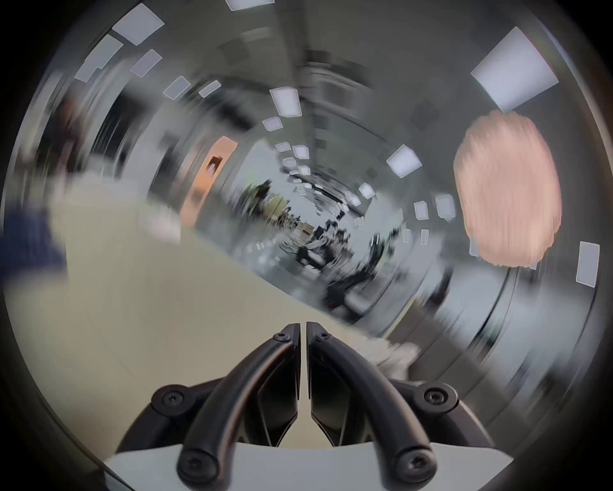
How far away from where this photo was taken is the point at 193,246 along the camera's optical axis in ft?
2.257

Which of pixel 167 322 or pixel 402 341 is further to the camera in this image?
pixel 402 341

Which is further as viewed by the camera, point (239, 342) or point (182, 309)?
point (239, 342)

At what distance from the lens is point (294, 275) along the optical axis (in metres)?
3.301

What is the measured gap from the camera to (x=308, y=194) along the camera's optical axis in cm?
576.9

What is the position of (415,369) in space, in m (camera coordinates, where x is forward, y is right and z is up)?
(0.587, 0.483, -0.546)

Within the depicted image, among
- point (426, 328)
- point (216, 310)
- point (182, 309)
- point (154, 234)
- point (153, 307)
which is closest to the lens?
point (153, 307)

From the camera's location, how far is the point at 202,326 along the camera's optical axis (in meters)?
0.385

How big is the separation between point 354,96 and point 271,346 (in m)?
3.839

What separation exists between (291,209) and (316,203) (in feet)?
2.807

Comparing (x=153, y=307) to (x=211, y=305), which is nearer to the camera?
(x=153, y=307)

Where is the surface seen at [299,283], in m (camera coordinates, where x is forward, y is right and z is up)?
(3.058, -0.128, -0.643)

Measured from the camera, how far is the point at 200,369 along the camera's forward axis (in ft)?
0.908

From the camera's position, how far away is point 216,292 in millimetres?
556

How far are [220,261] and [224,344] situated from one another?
45.1 cm

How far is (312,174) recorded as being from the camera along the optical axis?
5.717 metres

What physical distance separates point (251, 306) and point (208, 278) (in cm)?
19.1

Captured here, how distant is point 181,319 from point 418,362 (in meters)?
0.916

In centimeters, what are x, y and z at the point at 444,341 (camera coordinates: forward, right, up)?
(57.8, 61.0, -42.4)

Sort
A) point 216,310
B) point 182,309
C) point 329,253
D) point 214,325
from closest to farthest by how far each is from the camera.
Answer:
point 182,309, point 214,325, point 216,310, point 329,253

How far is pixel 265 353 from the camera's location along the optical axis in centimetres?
6.8

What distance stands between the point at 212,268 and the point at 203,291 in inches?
6.73

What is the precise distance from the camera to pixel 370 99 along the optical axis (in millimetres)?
2407
